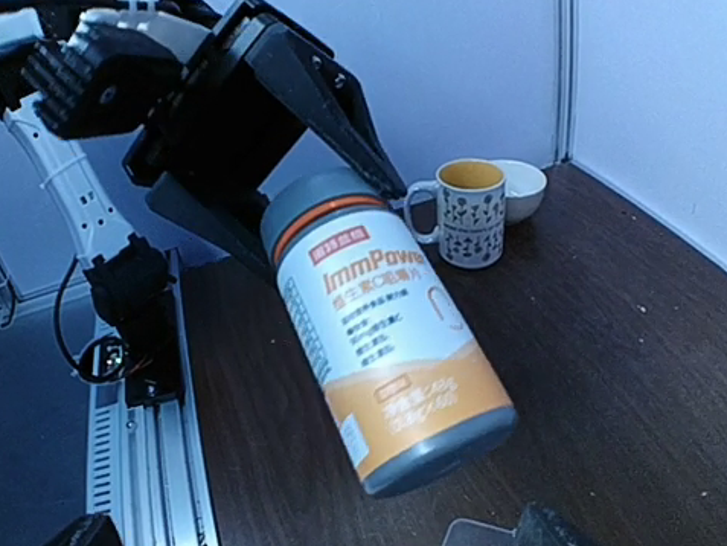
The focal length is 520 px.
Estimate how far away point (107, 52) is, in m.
0.136
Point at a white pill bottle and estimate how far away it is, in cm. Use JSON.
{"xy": [418, 403], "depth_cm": 14.0}
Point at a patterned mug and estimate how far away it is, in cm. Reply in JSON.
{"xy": [479, 217], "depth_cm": 59.6}
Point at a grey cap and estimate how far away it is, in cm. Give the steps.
Pixel: (304, 194)
Endpoints: (261, 231), (358, 177)
Apparent size = √((358 − 261)² + (231 − 177)²) = 111 px
Physical size ≈ 4.0 cm
Depth = focal length × physical size / apparent size = 520 × 4.0 / 111 = 18.7 cm
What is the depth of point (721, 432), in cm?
37.9
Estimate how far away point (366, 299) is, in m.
0.157
